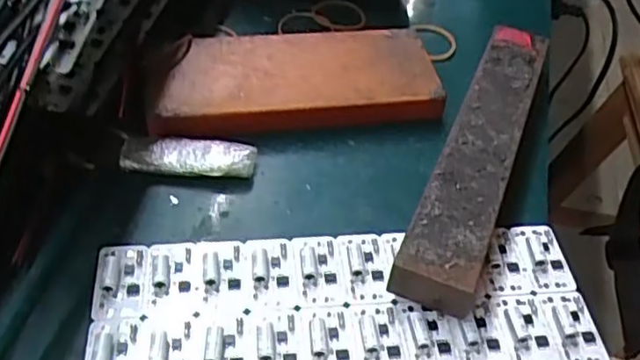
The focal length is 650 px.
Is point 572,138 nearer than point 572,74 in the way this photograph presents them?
No

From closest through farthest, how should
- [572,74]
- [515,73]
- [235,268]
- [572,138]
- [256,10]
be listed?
1. [235,268]
2. [515,73]
3. [256,10]
4. [572,74]
5. [572,138]

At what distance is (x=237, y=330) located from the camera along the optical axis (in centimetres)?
25.1

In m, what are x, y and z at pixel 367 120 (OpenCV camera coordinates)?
(0.024, -0.030, 0.332)

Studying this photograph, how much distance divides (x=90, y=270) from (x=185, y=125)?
3.27 inches

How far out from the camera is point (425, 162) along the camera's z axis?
1.050 feet

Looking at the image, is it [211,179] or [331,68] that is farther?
[331,68]

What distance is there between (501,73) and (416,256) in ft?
0.444

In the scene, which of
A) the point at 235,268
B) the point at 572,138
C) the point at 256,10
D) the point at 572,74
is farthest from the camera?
the point at 572,138

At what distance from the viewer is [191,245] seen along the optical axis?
0.899 ft

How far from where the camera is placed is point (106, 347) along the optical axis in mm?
238

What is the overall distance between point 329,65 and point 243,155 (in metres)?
0.077

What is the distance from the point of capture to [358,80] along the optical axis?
333 mm

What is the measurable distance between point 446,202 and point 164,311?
4.78 inches

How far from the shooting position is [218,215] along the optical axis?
0.289 m

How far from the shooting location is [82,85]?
12.30 inches

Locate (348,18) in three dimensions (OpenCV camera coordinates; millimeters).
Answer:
(18, -100, 402)

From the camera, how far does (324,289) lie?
0.873 feet

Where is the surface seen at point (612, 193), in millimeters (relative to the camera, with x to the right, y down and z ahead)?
(553, 26, 1233)

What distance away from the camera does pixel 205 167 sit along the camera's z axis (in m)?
0.297

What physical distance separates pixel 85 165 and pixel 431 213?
15.8 cm

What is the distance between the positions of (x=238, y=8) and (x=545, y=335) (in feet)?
0.827

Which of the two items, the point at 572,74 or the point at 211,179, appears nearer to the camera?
the point at 211,179
